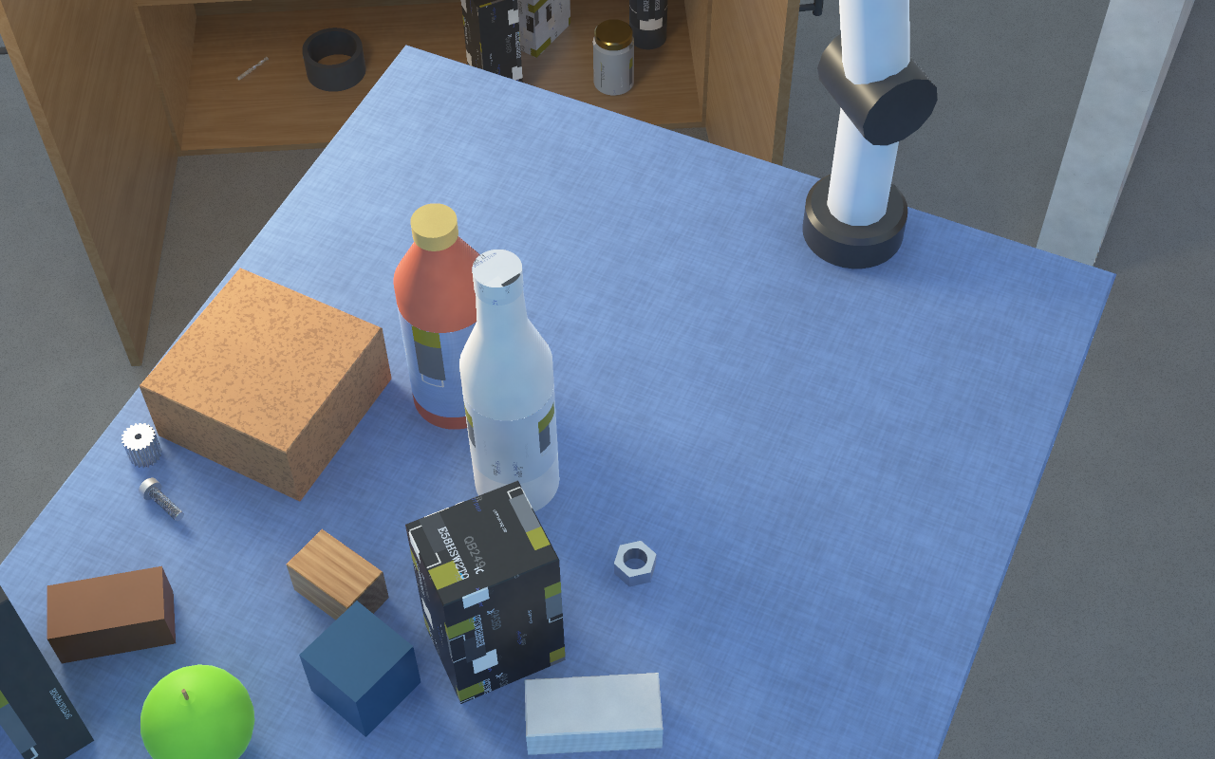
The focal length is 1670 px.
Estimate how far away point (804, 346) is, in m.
1.253
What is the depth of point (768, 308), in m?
1.275
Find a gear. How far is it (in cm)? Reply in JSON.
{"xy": [141, 445], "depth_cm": 117.7}
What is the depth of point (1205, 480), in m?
2.171
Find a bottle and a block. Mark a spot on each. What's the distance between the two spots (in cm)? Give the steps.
Bottle: pixel (437, 313), depth ≈ 110.4 cm
Block: pixel (110, 615), depth ≈ 108.4 cm
Offset across the image ≈ 28.7 cm
Depth offset = 110.4 - 108.4 = 2.0 cm
Straight-line distance = sqrt(offset across the image^2 + depth offset^2) = sqrt(28.7^2 + 2.0^2) = 28.8 cm
